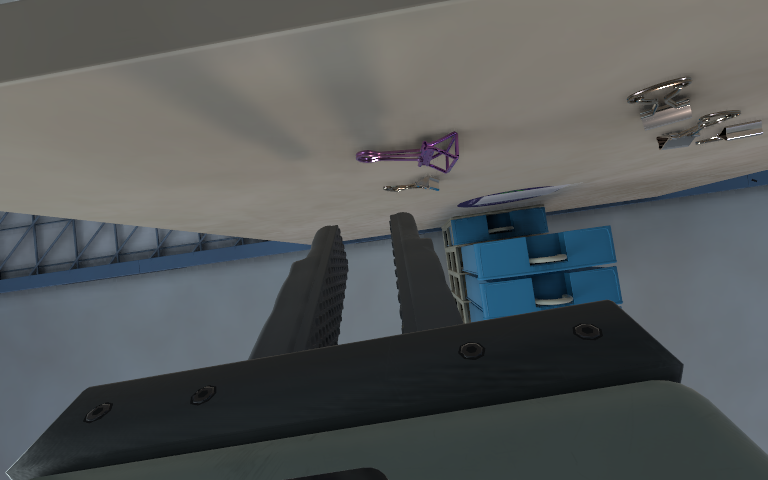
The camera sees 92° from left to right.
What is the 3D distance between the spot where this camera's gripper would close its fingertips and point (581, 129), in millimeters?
137

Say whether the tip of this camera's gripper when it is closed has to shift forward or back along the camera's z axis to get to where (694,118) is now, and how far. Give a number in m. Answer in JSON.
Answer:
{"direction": "forward", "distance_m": 0.034}

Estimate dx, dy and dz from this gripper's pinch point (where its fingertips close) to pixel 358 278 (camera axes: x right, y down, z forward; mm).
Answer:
(-55, 94, 725)

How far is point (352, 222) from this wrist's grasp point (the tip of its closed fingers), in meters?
0.338

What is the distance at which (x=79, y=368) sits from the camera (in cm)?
95.5

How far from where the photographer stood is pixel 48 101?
106 mm

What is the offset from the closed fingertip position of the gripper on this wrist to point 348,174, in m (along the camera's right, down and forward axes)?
(-0.015, -0.043, 0.054)

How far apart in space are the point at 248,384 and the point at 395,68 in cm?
9.6

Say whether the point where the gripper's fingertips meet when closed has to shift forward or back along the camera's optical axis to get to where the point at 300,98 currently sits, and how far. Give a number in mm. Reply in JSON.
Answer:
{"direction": "back", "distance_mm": 60}

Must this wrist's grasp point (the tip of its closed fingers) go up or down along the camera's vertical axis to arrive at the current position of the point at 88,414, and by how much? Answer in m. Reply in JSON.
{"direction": "down", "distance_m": 0.032}

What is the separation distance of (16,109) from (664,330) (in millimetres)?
1086

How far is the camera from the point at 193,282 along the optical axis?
3.091 feet

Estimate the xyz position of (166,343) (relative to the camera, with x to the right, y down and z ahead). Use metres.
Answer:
(-0.551, 0.262, 0.941)

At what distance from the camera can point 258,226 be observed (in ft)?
1.405

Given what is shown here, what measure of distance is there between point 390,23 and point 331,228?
0.102 meters

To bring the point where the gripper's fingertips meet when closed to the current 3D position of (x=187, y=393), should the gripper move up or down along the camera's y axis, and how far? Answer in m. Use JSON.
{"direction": "down", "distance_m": 0.028}

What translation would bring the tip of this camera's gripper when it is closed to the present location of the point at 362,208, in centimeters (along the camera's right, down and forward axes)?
(-1.5, -3.5, 21.4)

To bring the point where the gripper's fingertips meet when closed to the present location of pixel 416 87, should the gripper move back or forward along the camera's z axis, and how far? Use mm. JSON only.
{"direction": "back", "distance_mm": 57}

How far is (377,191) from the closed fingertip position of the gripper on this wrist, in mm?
134

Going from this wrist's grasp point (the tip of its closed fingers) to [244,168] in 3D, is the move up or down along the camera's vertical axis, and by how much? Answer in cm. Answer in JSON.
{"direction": "up", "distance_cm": 3.8}
